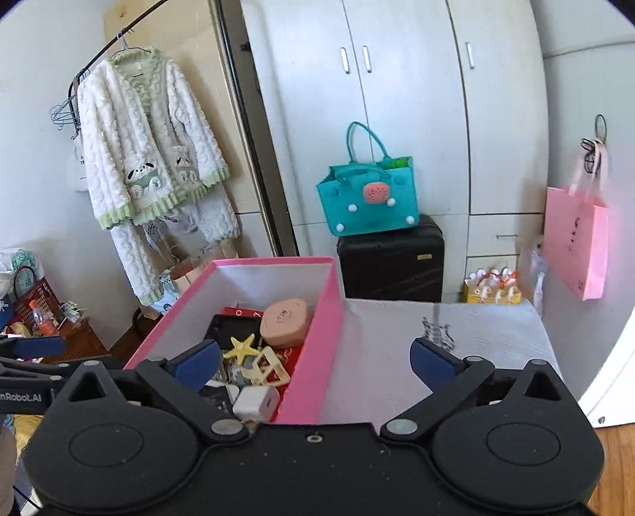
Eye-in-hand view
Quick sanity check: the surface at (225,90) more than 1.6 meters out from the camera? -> no
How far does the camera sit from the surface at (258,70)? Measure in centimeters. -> That's 85.0 centimeters.
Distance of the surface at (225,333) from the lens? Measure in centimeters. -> I'd say 43.7 centimeters.
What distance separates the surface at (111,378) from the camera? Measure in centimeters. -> It's roughly 6.7 centimeters from the lens.
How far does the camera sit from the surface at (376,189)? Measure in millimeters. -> Close to 834 millimeters.
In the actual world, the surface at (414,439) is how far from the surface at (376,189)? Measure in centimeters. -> My estimate is 84.8 centimeters.
